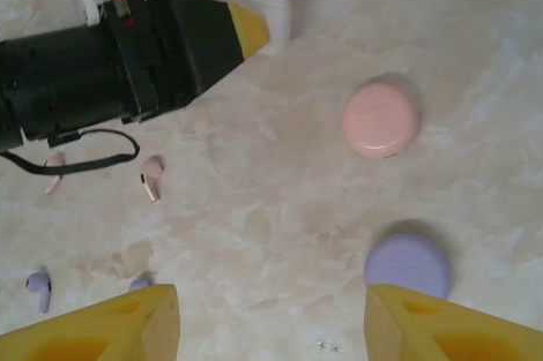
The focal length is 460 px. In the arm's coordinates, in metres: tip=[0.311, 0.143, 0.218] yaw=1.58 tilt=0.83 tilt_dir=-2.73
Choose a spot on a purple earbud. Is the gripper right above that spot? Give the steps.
Purple earbud: pixel (39, 280)
Going straight down, the gripper lands at: (403, 283)
Error right in the picture ≈ -0.288 m
Error up in the picture ≈ 0.002 m
Picture right, in the arm's axes = (cos(yaw), sin(yaw)) = (cos(1.58), sin(1.58)) = (-0.009, 1.000)
Picture up, in the arm's axes = (-sin(yaw), cos(yaw)) = (-1.000, -0.009)
Move = error right * picture right + error up * picture up = -0.288 * (-0.009, 1.000) + 0.002 * (-1.000, -0.009) = (0.001, -0.288) m
New position = tip + move = (0.311, 0.143) + (0.001, -0.288) = (0.312, -0.145) m
Length of the move = sqrt(0.001^2 + (-0.288)^2) = 0.288 m
Lined up (within 0.02 m)? 0.288 >= 0.02, so no
